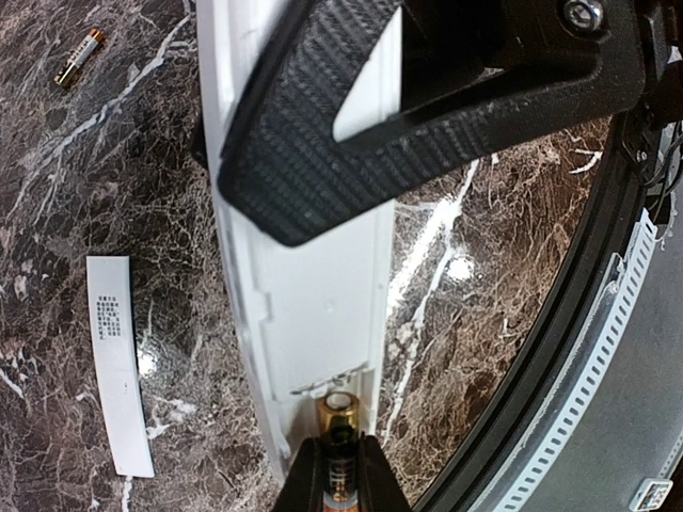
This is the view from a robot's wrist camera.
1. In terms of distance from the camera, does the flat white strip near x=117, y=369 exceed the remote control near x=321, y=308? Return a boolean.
True
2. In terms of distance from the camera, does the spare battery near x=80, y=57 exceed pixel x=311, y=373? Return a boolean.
True
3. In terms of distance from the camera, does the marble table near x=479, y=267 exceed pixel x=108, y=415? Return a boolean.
True
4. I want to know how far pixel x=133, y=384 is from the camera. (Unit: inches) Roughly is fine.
Looks like 8 in.
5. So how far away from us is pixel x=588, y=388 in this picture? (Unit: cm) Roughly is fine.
Its depth is about 27 cm.
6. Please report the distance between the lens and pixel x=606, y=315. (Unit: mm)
I'd say 274 mm.
